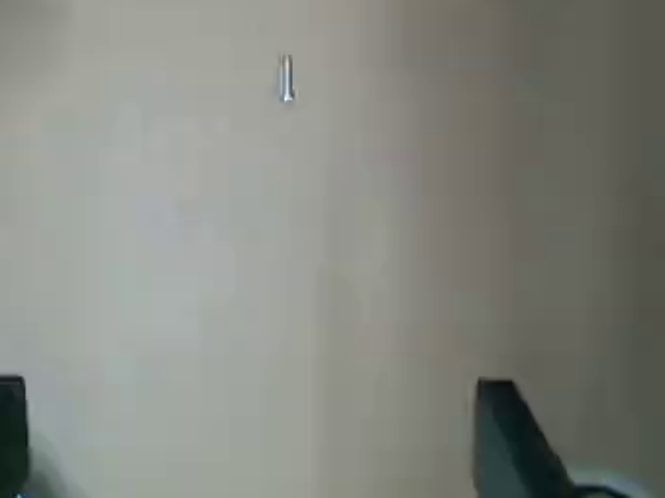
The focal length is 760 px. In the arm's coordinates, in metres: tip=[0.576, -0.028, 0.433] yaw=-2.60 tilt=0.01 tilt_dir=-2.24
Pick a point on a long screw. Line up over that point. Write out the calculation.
Long screw: at (287, 79)
Going straight down, the gripper lands at: (291, 139)
Offset right in the picture: about -0.003 m
Offset up in the picture: about 0.046 m
Picture right, in the arm's axes = (cos(yaw), sin(yaw)) = (cos(-2.60), sin(-2.60)) = (-0.857, -0.516)
Picture up, in the arm's axes = (-sin(yaw), cos(yaw)) = (0.516, -0.857)
Move = offset right * picture right + offset up * picture up = -0.003 * (-0.857, -0.516) + 0.046 * (0.516, -0.857) = (0.026, -0.038) m
New position = tip + move = (0.576, -0.028) + (0.026, -0.038) = (0.602, -0.066) m
Length of the move = sqrt(0.026^2 + (-0.038)^2) = 0.046 m
Already lined up (within 0.02 m)? 0.046 >= 0.02, so no
